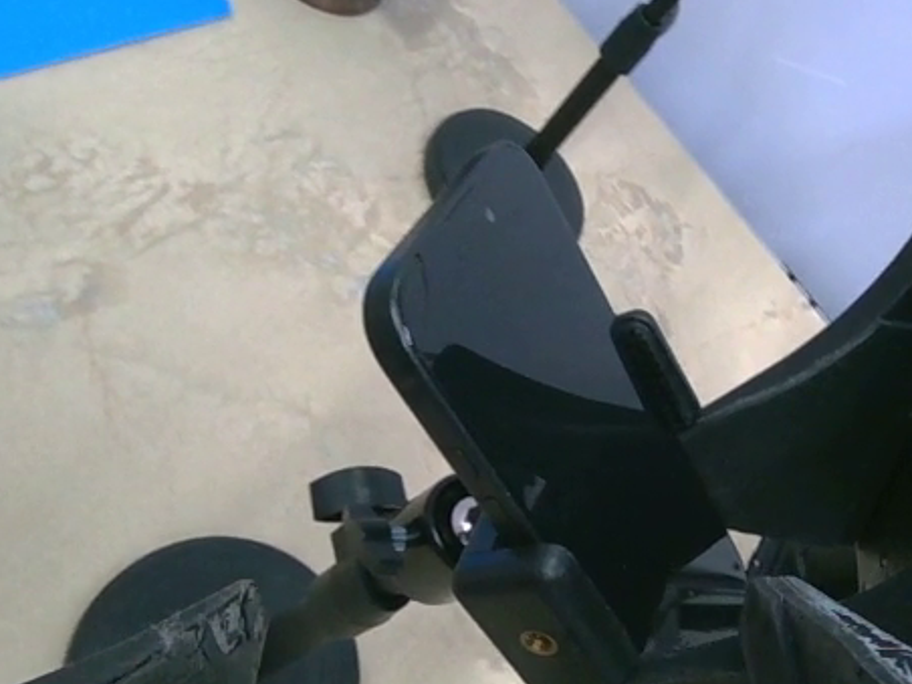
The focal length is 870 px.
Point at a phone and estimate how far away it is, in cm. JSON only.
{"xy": [485, 301], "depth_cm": 15.8}
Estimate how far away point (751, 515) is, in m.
0.236
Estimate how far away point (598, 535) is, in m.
0.177
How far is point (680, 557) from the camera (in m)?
0.207
